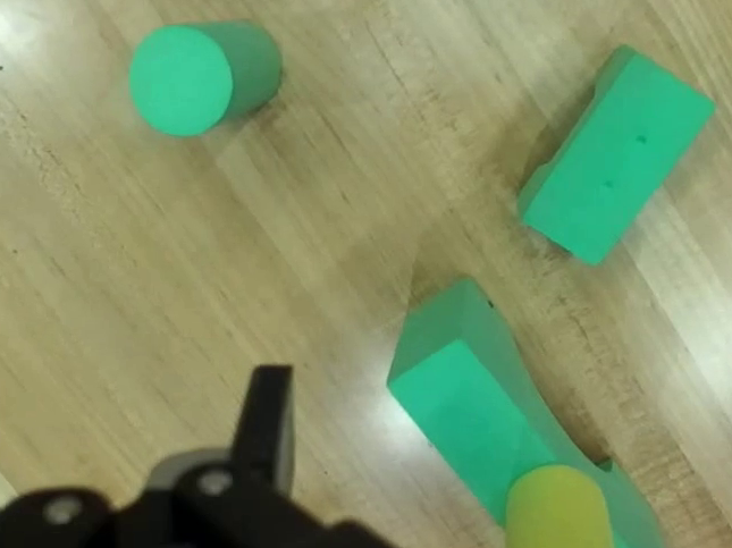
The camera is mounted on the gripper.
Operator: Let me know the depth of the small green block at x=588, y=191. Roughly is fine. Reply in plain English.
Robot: The camera sees the small green block at x=588, y=191 at a depth of 32 centimeters.
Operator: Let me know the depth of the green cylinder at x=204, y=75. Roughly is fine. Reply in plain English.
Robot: The camera sees the green cylinder at x=204, y=75 at a depth of 29 centimeters.
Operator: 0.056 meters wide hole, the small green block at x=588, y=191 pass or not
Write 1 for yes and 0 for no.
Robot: 1
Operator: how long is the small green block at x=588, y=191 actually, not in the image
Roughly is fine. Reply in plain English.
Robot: The real-world length of the small green block at x=588, y=191 comes to approximately 7 centimeters.
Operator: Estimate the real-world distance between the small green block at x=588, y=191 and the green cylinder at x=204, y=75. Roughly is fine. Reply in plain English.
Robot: The vector from the small green block at x=588, y=191 to the green cylinder at x=204, y=75 has a length of 15 centimeters.
